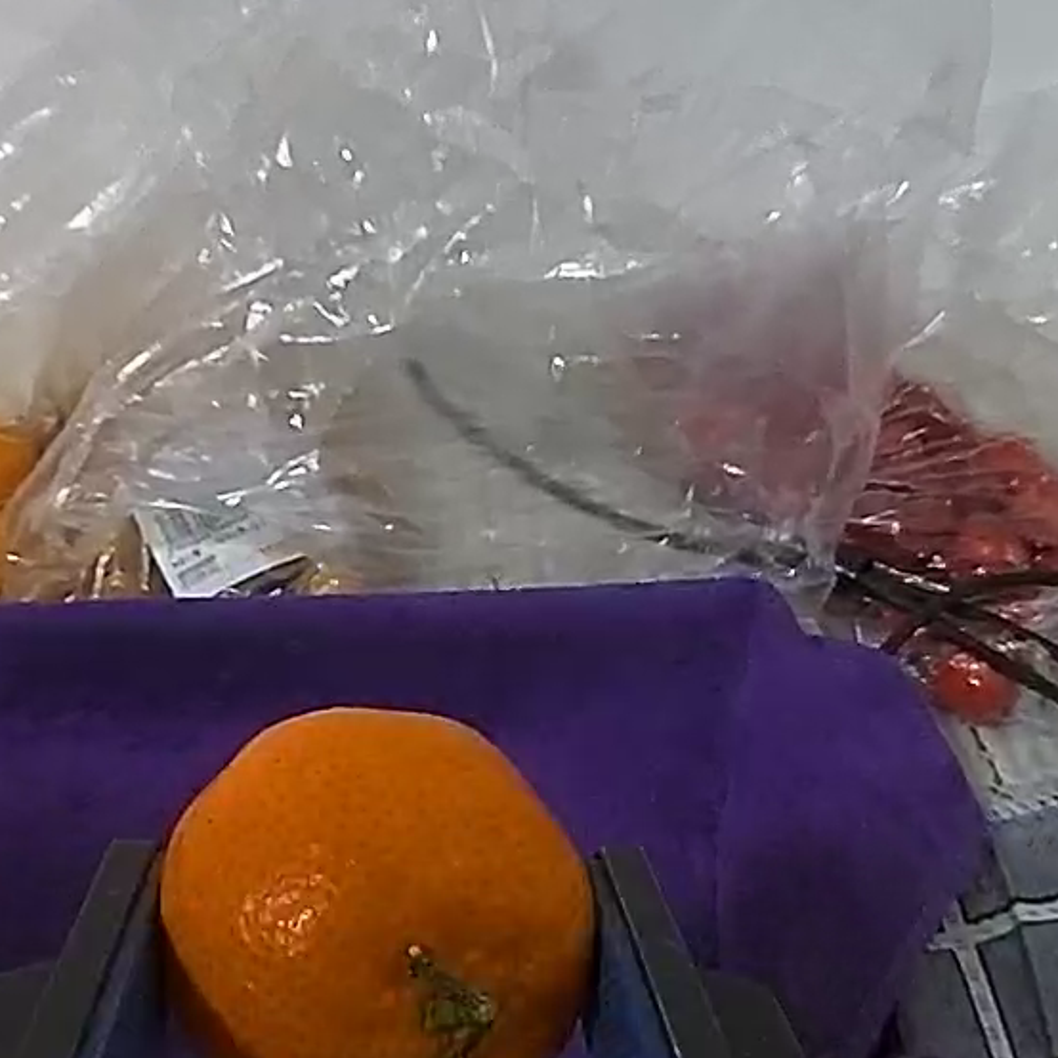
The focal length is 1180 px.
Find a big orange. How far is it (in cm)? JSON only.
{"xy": [379, 929], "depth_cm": 9.7}
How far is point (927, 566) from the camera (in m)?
0.284
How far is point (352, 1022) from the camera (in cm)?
9.5
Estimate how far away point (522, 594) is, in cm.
27.2
